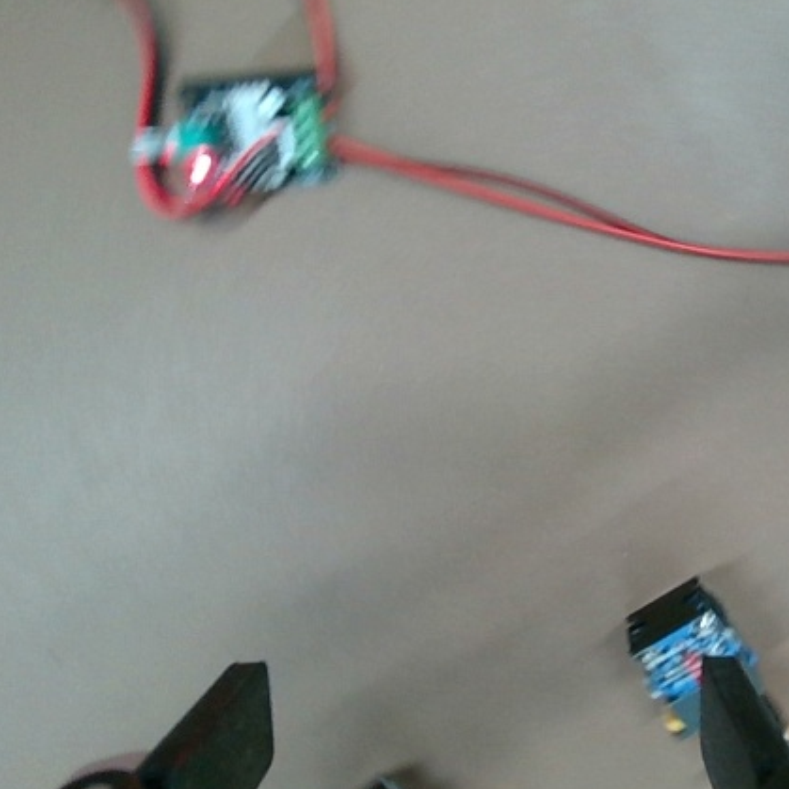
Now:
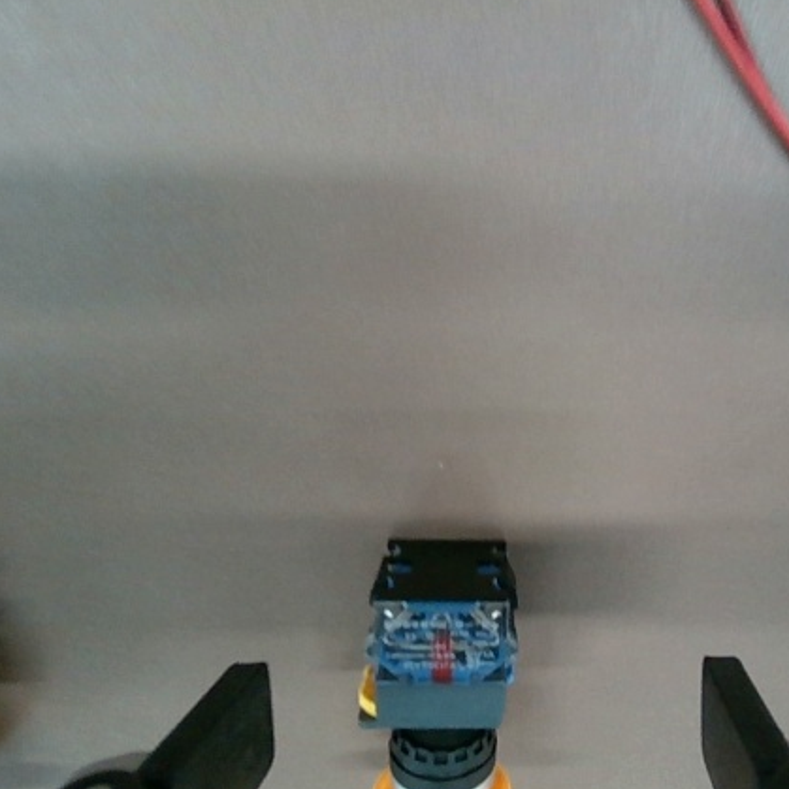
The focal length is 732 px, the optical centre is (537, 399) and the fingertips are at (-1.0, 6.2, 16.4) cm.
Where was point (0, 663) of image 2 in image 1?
out of view
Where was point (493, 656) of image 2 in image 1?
[725, 650]
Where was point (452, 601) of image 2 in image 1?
[678, 629]
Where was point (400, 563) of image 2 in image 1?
[638, 627]
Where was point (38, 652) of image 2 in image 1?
out of view
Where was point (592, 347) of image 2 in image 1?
[661, 431]
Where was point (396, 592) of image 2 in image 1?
[643, 643]
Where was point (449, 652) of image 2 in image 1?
[696, 662]
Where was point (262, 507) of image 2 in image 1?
[542, 641]
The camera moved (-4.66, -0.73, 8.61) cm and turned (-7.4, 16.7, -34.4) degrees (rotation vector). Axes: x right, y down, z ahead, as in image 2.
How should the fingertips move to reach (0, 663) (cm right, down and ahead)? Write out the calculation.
Match in image 1: out of view, so can't triangulate
Estimated depth ≈ 20.0 cm
Right of the camera ≈ -14.8 cm
Down from the camera ≈ 7.3 cm
From the fingertips = (right, down, depth) - fingertips = (-14.8, 7.3, 20.0) - (-1.0, 6.2, 16.4) = (-13.8, 1.1, 3.6) cm
Would closing now pinch that exact spot? no
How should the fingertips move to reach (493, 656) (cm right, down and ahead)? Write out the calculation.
Match in image 1: (725, 650)
Lens distortion: small
Without the rotation = (725, 650) rotated by (7.4, -16.7, 34.4) degrees = (378, 550)
Parallax in x = 378 - 493 = -115 px
Pixels from centre = 378 - 537 = -159 px
Depth = (focal length * move right - pixels from centre * move ahead) / parallax = (732 * (-4.66) - (-159) * 8.61) / (-115) = (-3411.12 - (-1368.99)) / (-115) = -2042.13 / (-115) = 17.8 cm
Right of the camera = (x - centre x) * depth / focal length = (493 - 537) * 17.8 / 732 = -1.1 cm
Down from the camera = (y - centre y) * depth / focal length = (656 - 399) * 17.8 / 732 = 6.2 cm
From the fingertips = (right, down, depth) - fingertips = (-1.1, 6.2, 17.8) - (-1.0, 6.2, 16.4) = (-0.1, 0.0, 1.4) cm
Would closing now pinch that exact spot? maybe
